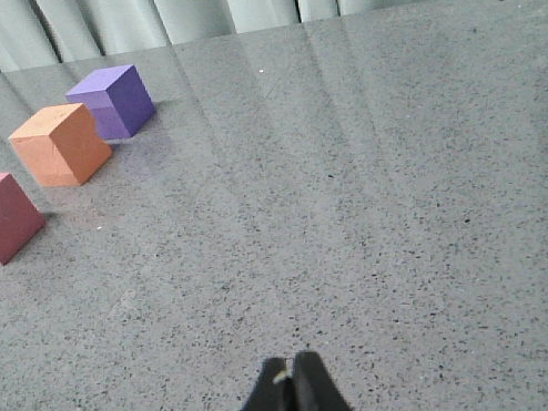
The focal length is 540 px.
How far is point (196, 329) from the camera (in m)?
0.356
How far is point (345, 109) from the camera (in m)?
0.525
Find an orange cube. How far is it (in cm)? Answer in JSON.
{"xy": [57, 143], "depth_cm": 53.6}
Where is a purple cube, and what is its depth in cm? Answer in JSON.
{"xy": [113, 94], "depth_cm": 59.5}
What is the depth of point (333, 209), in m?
0.410
